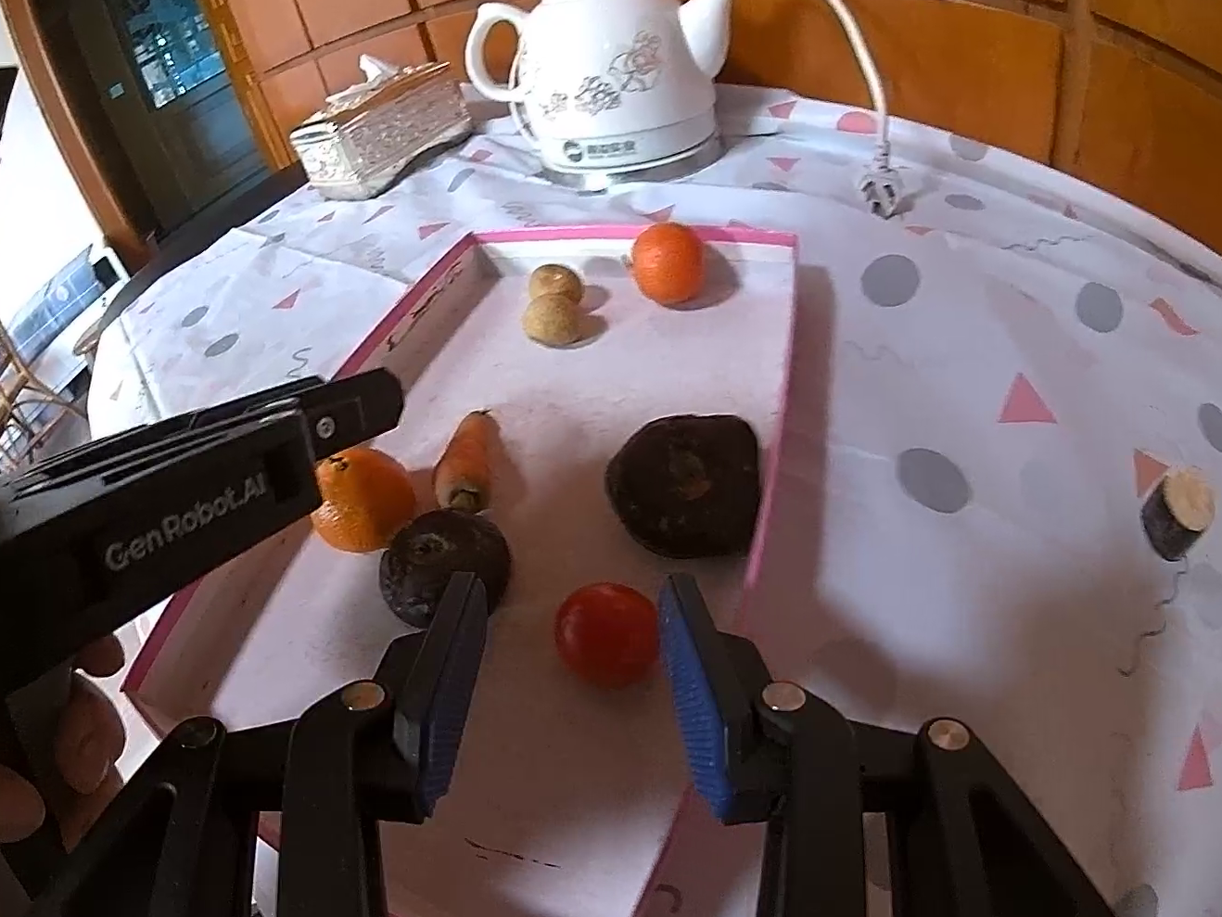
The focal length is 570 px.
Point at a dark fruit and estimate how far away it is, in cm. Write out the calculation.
Position in the image: (683, 480)
Edges: (682, 415), (682, 558)
Apparent size = 558 - 415 = 143 px
True size: about 4.4 cm
Depth = focal length * true size / apparent size = 570 * 4.4 / 143 = 17.5 cm
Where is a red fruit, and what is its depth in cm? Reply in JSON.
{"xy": [606, 622], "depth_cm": 14.4}
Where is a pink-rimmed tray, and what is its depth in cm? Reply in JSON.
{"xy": [524, 882], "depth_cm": 11.7}
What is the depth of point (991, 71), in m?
0.267
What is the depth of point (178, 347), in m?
0.391
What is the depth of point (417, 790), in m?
0.063
